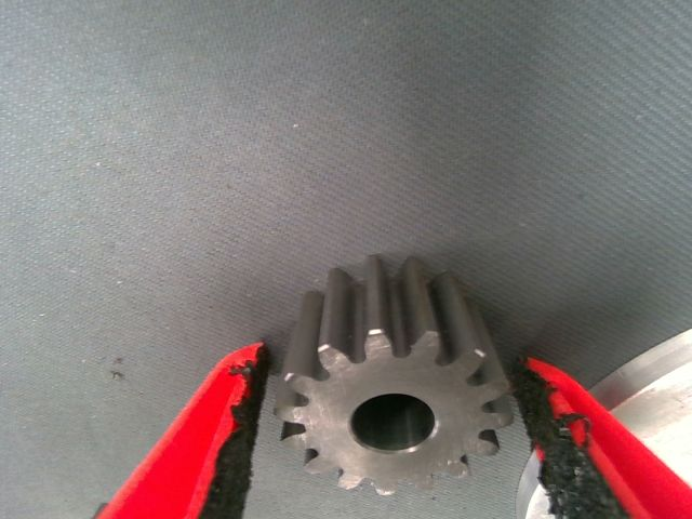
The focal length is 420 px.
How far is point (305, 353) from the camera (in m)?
0.08
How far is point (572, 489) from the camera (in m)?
0.07
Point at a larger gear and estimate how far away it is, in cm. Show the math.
Position in the image: (393, 388)
Opposite edges: (277, 414), (490, 340)
Size in pixels = sqrt((490 - 277)^2 + (414 - 340)^2) = 225 px
True size ≈ 4.3 cm
Distance = focal length * true size / size in pixels = 420 * 4.3 / 225 = 8.0 cm
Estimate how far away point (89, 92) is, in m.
0.07
